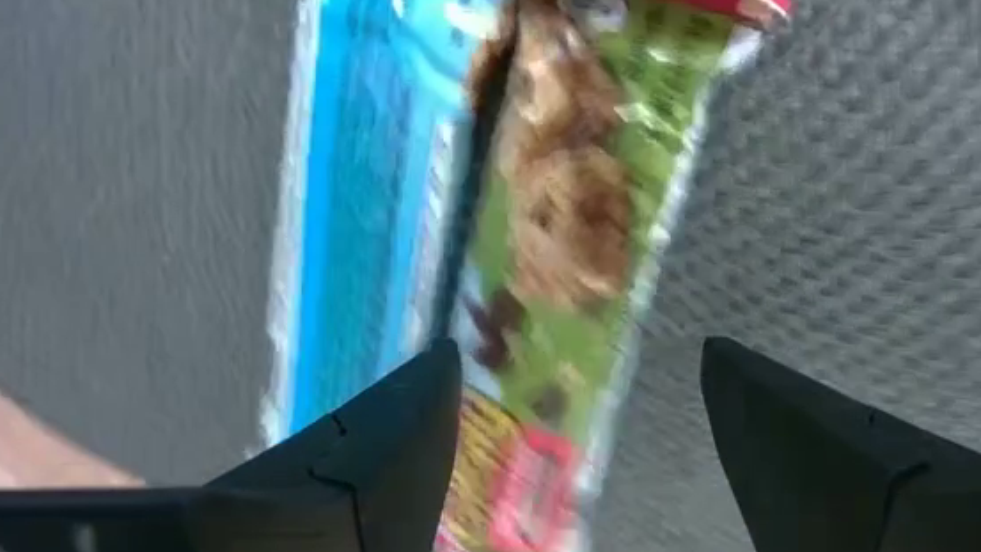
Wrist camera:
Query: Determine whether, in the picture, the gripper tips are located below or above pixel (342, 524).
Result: above
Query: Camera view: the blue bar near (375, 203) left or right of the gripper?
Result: left
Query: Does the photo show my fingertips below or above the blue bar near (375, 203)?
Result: below
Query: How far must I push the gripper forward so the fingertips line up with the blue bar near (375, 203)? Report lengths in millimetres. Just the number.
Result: 7
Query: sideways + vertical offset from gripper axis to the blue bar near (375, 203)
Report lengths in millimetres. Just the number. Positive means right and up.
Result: (-41, 31)
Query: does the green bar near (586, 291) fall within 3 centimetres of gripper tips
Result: yes
